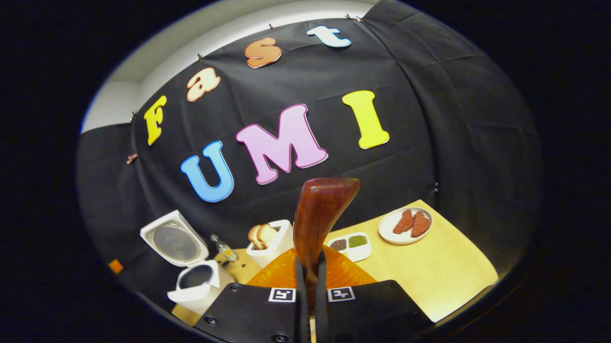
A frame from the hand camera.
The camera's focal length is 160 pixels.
What's the distance from my viewpoint to the wooden spoon at (318, 215)? Report lengths in mm. No need to be exact.
Answer: Approx. 82 mm
What's the distance from my viewpoint to the surface at (373, 66)? Report lengths in mm. No need to be exact.
Answer: Approx. 563 mm
What's the distance from my viewpoint to the surface at (227, 176)? Report lengths in mm. No need to be exact.
Answer: Approx. 732 mm
